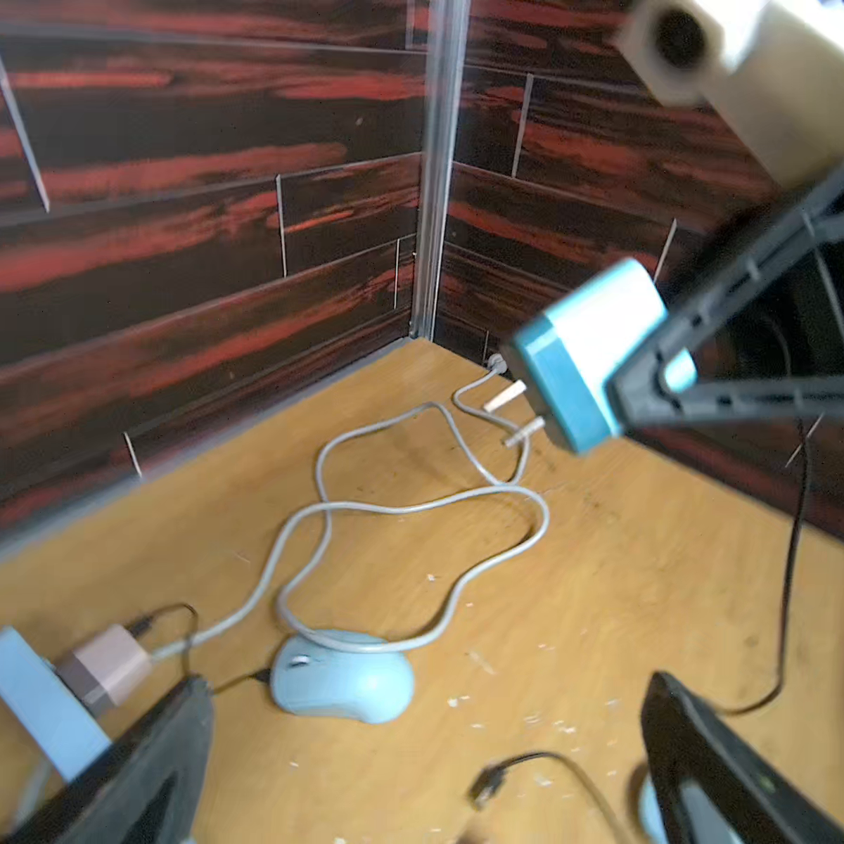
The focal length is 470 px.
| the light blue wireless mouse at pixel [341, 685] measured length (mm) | 112 |
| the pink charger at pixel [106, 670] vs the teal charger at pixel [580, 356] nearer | teal charger |
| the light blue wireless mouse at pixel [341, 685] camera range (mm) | 347 |
